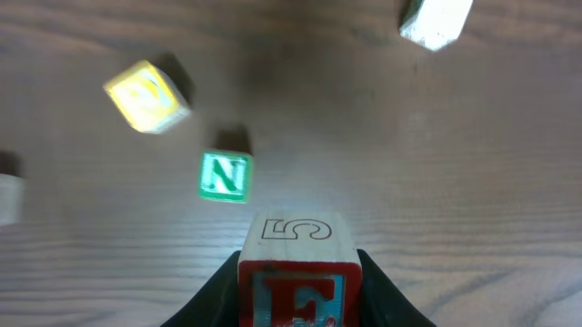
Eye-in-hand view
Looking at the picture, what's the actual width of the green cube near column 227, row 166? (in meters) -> 0.031 m
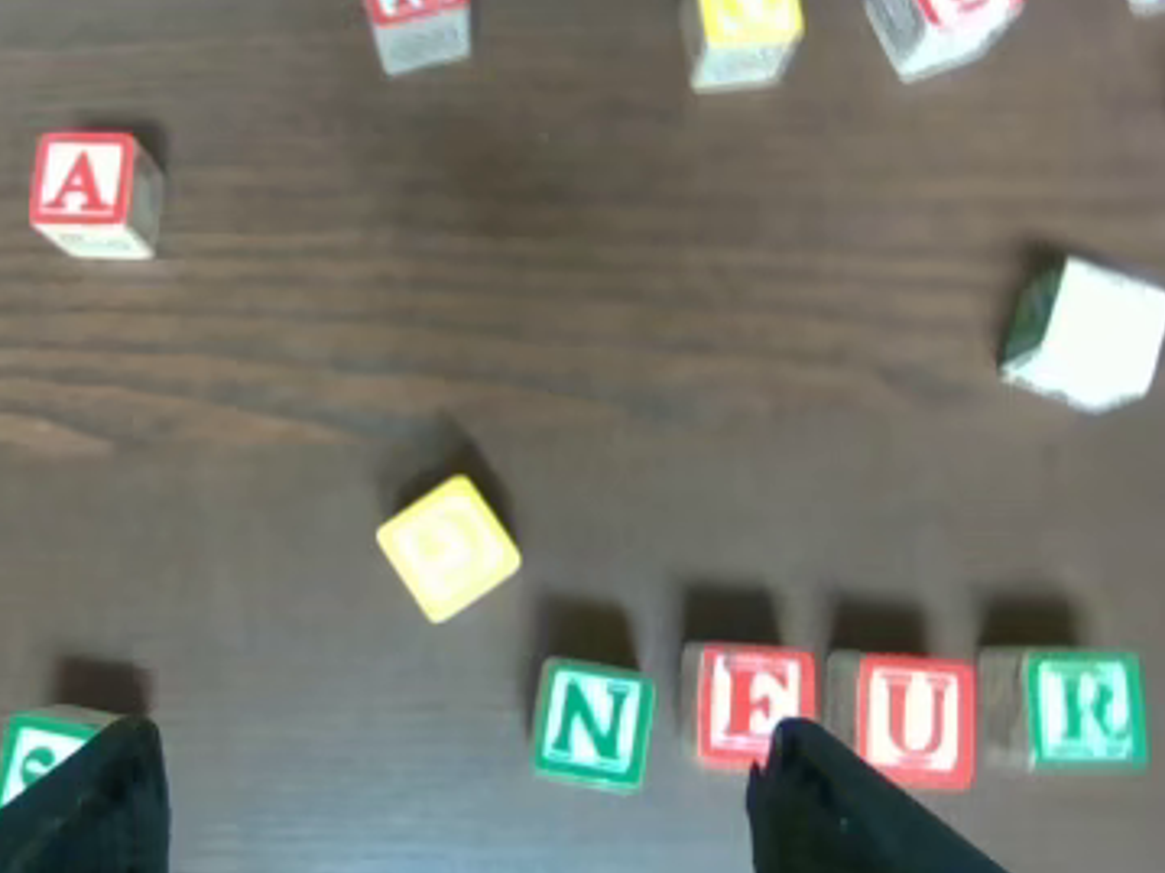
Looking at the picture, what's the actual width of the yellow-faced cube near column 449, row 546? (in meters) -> 0.030 m
